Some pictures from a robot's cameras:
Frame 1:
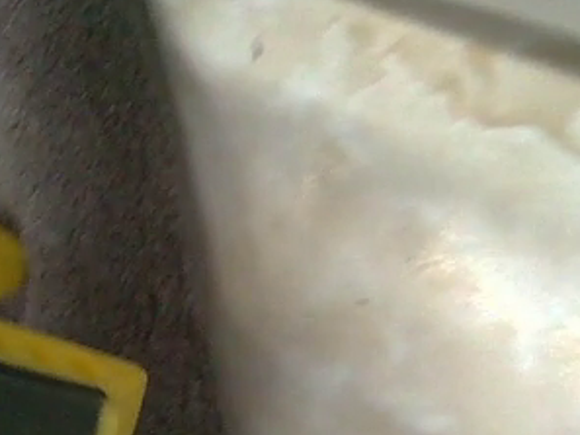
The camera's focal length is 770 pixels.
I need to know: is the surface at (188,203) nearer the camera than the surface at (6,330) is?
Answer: Nope.
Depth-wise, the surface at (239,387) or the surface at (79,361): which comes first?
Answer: The surface at (79,361) is the nearer one.
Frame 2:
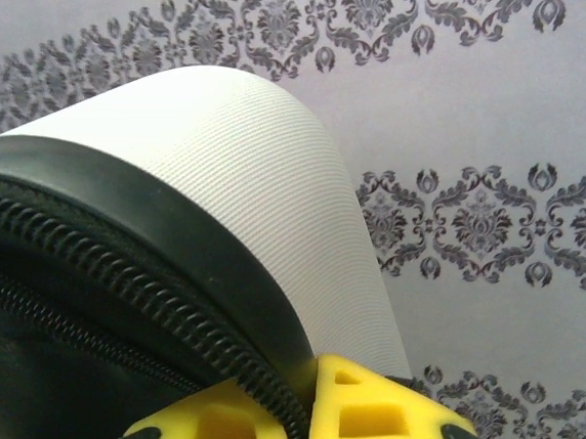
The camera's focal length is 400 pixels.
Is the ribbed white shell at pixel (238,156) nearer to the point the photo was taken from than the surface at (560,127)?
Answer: Yep.
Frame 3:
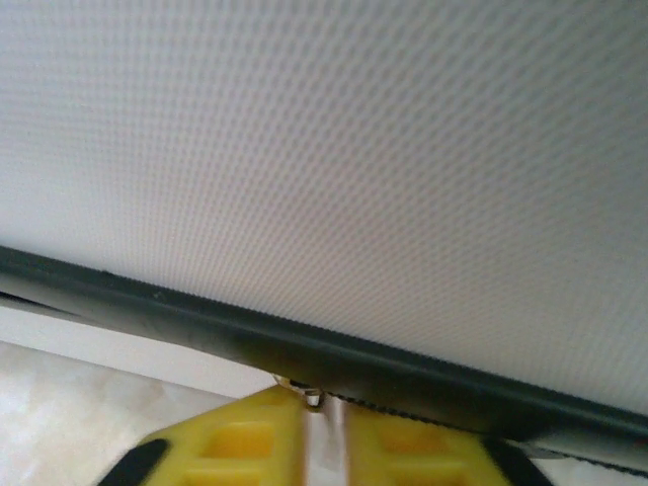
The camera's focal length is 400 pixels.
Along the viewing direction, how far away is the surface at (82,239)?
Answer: That's 6.8 cm.
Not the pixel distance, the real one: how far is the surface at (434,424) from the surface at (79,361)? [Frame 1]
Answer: Roughly 9.7 cm in a straight line.
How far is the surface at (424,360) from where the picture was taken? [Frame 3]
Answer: Its depth is about 6.1 cm.
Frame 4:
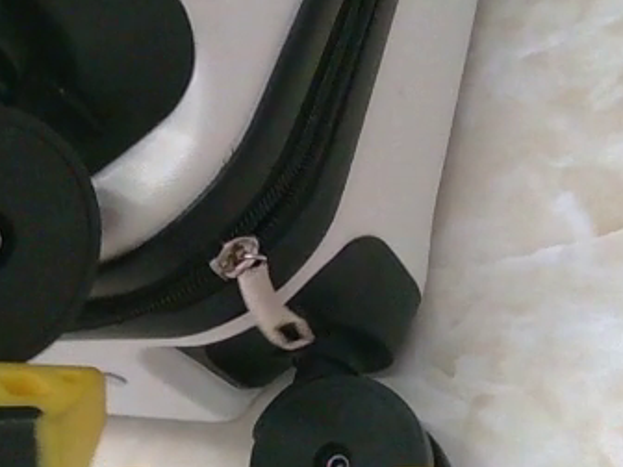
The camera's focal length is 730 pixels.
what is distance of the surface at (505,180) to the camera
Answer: 31.1 cm or so.
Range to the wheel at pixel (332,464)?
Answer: Approximately 21.4 cm.
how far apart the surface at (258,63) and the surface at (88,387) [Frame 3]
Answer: Around 20.1 cm.
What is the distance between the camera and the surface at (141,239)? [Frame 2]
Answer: It's 6.0 cm away.
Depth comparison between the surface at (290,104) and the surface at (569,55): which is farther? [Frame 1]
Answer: The surface at (290,104) is the more distant one.
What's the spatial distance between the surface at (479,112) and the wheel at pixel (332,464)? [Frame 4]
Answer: Roughly 19.3 cm.
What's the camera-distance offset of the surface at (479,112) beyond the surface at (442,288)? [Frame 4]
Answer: The gap is 4.9 cm.
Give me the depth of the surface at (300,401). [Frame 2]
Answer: Its depth is about 7.0 cm.
